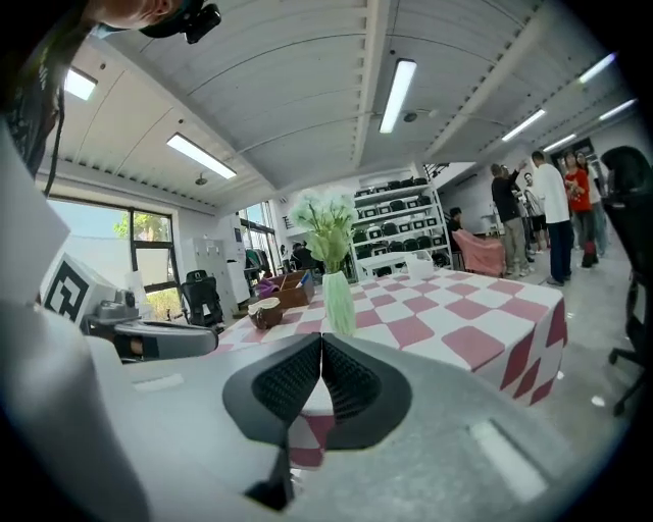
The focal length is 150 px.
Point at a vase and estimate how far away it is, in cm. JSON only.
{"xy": [338, 288], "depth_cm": 26.4}
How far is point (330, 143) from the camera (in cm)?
240.9
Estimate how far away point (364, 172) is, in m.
3.25
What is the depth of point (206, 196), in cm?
292.0
